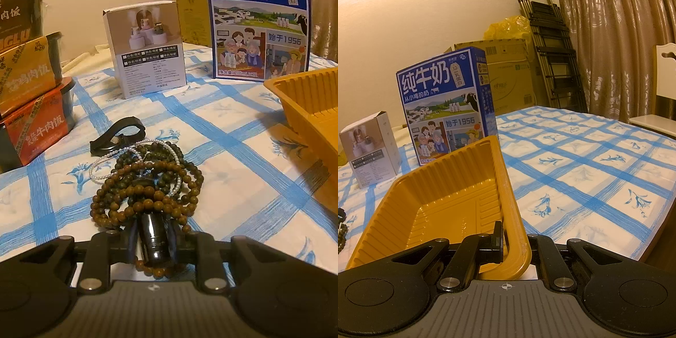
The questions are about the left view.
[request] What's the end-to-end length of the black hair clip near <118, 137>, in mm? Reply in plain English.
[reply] The estimated length of the black hair clip near <118, 137> is 77 mm.
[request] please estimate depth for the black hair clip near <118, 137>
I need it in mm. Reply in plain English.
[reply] The z-distance from the camera to the black hair clip near <118, 137> is 288 mm.
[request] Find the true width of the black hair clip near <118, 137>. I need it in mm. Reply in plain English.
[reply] The physical width of the black hair clip near <118, 137> comes out to 34 mm.
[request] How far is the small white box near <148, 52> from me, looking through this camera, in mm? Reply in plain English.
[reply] As far as I can tell, the small white box near <148, 52> is 352 mm from the camera.
